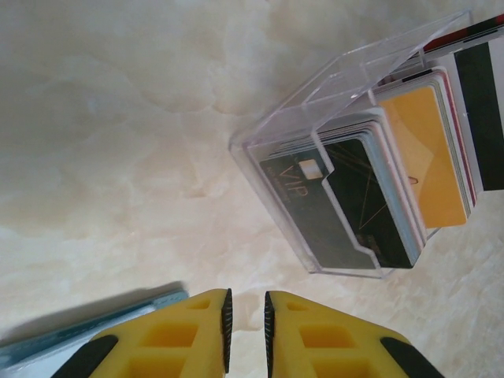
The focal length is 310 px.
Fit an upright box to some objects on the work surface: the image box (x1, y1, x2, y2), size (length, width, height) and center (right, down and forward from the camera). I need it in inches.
1. clear plastic card holder: [230, 11, 471, 278], [4.4, 4.1, 2.2], [2.6, -0.6, 7.0] in

